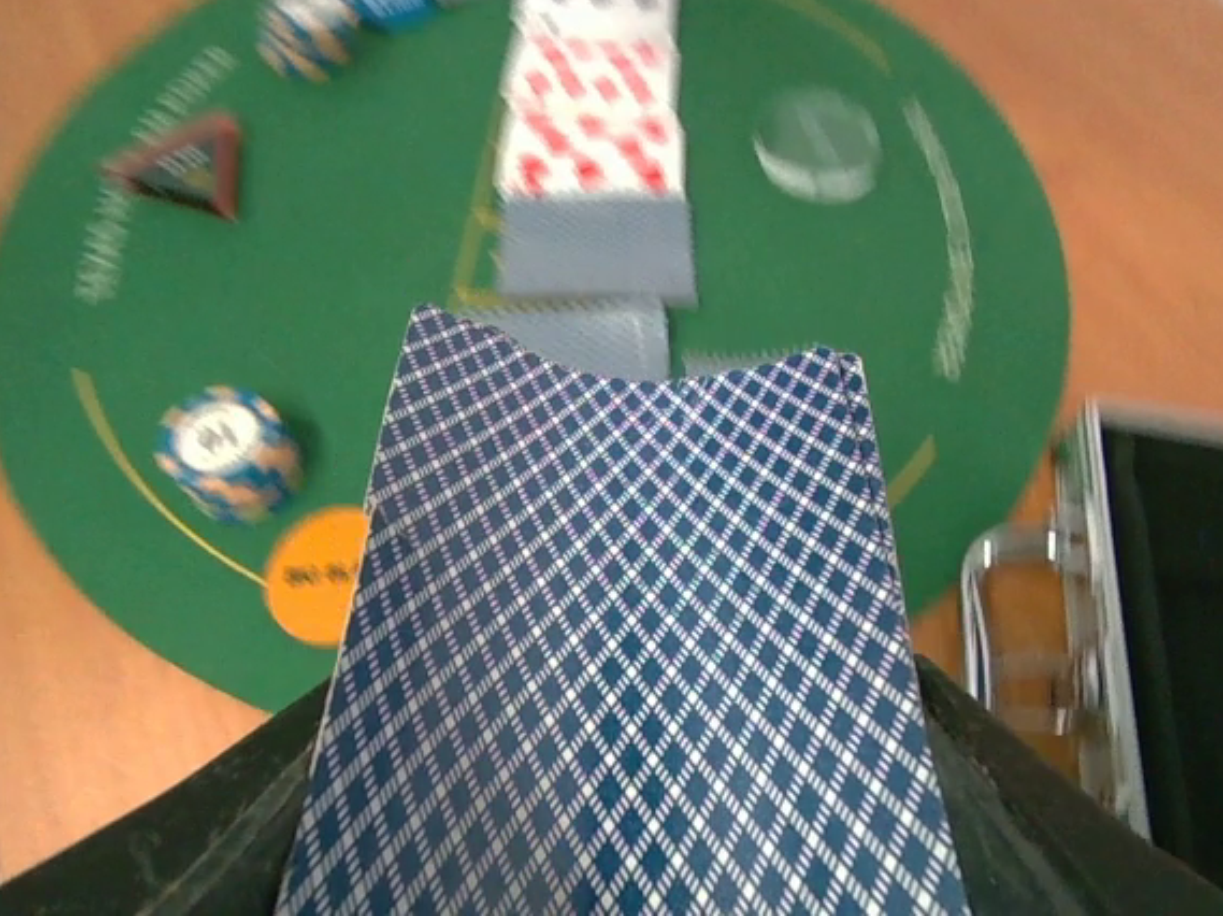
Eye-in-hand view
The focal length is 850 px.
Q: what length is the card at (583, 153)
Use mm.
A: around 88 mm
